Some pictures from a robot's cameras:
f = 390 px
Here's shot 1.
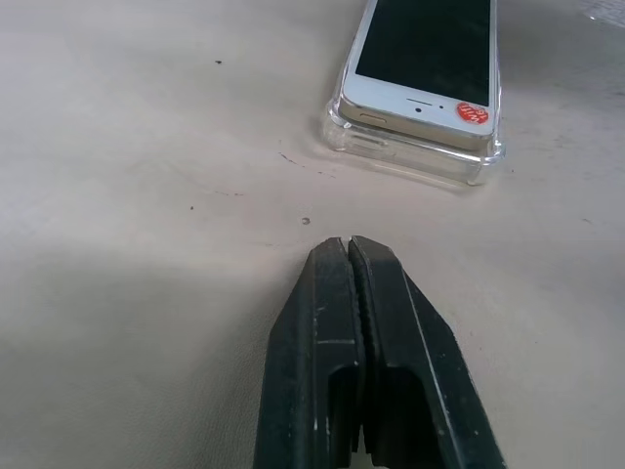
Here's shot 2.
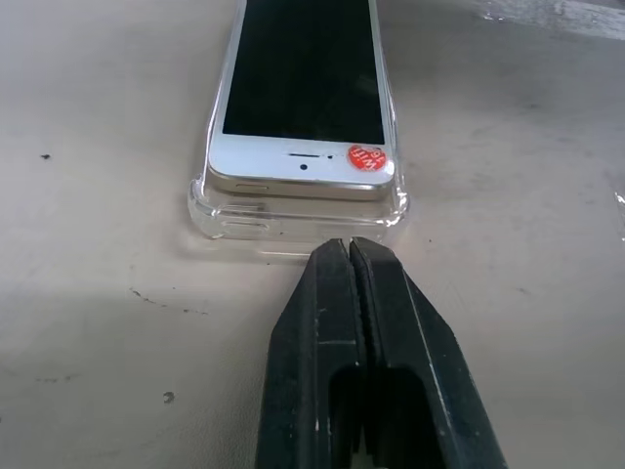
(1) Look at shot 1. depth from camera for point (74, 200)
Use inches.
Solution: 4.5
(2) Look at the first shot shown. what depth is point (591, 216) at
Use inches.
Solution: 4.7
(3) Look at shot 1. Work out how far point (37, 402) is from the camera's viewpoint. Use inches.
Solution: 3.3
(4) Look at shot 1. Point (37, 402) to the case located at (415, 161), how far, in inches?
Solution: 4.7
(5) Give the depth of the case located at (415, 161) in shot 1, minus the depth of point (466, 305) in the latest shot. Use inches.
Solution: 0.8
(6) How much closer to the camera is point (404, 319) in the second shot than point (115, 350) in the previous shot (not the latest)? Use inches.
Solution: 1.0
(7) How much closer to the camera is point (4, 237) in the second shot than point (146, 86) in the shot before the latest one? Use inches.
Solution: 0.9
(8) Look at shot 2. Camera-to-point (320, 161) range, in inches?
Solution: 4.2
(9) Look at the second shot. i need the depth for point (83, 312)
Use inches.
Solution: 3.7
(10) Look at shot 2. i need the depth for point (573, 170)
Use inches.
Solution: 5.2
